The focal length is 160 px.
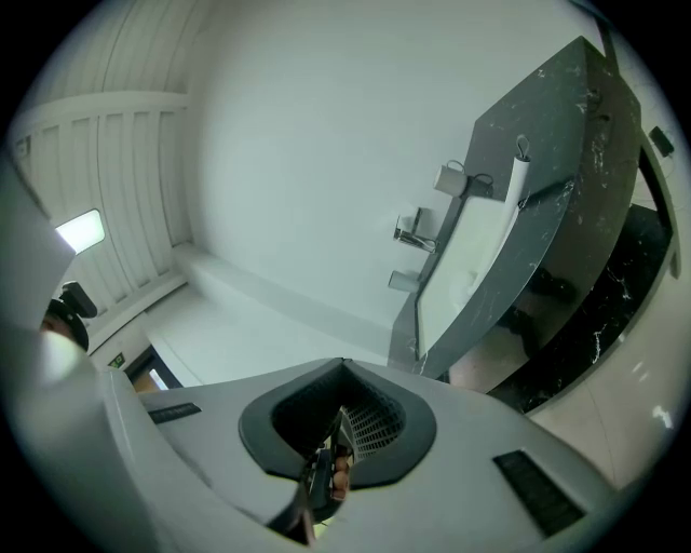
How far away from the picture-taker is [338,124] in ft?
1.818

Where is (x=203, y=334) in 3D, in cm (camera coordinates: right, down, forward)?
(-112.0, 47.0, 102.5)

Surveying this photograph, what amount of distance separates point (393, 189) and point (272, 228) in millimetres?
693

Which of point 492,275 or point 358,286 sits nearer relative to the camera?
point 492,275

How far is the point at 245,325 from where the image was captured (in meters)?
1.171

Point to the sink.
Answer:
(470, 255)

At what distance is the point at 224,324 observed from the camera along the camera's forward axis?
1.138 m

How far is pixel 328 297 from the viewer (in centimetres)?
101.4

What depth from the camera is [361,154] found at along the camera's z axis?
59.8 centimetres

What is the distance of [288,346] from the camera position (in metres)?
1.081

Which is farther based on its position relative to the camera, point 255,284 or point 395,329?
point 255,284

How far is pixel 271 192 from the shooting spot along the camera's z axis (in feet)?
2.614

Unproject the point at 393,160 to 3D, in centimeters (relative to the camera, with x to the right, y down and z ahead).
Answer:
(20.3, -47.1, 57.3)

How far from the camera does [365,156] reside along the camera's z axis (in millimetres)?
595

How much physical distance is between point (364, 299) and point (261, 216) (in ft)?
2.581

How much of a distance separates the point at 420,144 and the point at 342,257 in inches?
24.78

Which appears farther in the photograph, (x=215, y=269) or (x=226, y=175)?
(x=215, y=269)

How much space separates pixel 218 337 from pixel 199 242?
89.2 cm
